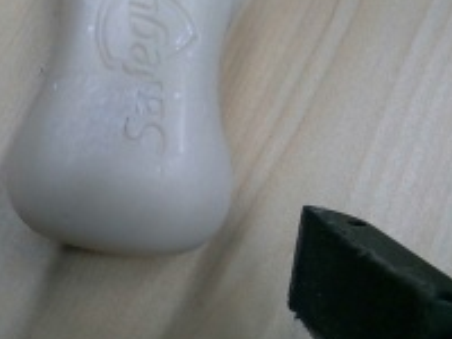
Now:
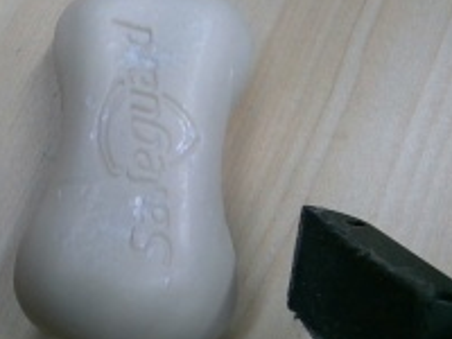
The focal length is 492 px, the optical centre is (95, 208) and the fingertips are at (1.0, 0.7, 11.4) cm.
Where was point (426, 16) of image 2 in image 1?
out of view
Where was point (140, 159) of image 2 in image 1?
[136, 53]
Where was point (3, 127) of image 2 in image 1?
[1, 44]
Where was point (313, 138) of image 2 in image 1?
[312, 61]
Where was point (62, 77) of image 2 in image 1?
out of view
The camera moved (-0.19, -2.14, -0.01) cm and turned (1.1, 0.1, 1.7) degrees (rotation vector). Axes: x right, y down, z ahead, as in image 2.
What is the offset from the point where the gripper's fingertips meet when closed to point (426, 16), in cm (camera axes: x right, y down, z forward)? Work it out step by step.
Same point in image 1: out of view, so can't triangulate
Depth ≈ 14.6 cm
Right of the camera = (x - centre x) · depth / focal length = (426 - 95) · 14.6 / 492 = 9.8 cm
Down from the camera = (y - centre y) · depth / focal length = (16 - 208) · 14.6 / 492 = -5.7 cm
From the fingertips = (right, down, depth) - fingertips = (9.8, -5.7, 14.6) - (1.0, 0.7, 11.4) = (8.8, -6.4, 3.2) cm
Would the fingertips close on that exact spot? no
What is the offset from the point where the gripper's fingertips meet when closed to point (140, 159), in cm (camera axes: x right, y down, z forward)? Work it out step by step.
Same point in image 1: (136, 53)
Lens distortion: small
Corrected for the turn = (136, 53) rotated by (-1.1, -0.1, -1.7) degrees = (130, 62)
Disparity in y = 62 - 159 = -97 px
Pixels from centre = 62 - 208 = -146 px
Depth = (focal length · move down - pixels from centre · move ahead) / disparity = (492 · (-2.14) - (-146) · (-0.01)) / (-97) = (-1052.88 - 1.46) / (-97) = -1054.34 / (-97) = 10.9 cm
Right of the camera = (x - centre x) · depth / focal length = (140 - 95) · 10.9 / 492 = 1.0 cm
Down from the camera = (y - centre y) · depth / focal length = (159 - 208) · 10.9 / 492 = -1.1 cm
From the fingertips = (right, down, depth) - fingertips = (1.0, -1.1, 10.9) - (1.0, 0.7, 11.4) = (0.0, -1.8, -0.5) cm
Would the fingertips close on that exact spot? no
